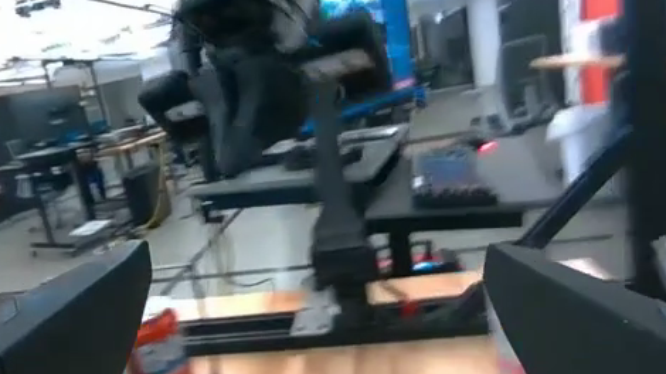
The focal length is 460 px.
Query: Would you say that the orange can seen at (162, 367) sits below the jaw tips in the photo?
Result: Yes.
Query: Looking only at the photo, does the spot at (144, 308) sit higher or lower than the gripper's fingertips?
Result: In the photo, the spot at (144, 308) appears lower than the gripper's fingertips.
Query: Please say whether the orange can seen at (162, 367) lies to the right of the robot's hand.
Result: No.
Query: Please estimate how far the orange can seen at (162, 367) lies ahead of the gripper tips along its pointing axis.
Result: 25.7 cm along the approach axis.
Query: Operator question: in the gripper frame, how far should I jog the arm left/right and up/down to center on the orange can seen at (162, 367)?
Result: It's 12.3 cm left and 26.5 cm down in the gripper's frame.
